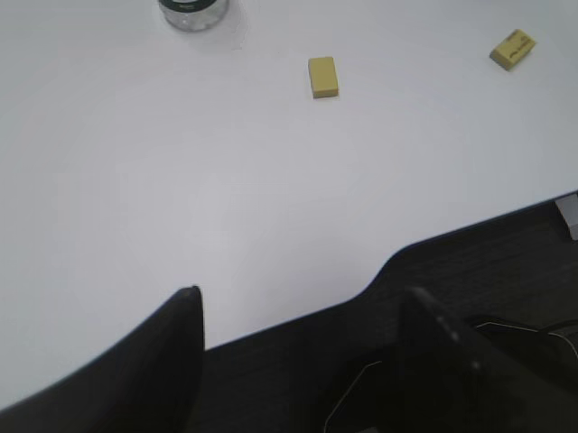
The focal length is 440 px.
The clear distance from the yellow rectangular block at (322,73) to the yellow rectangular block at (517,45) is 135 millimetres.
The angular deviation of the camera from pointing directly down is 18°.
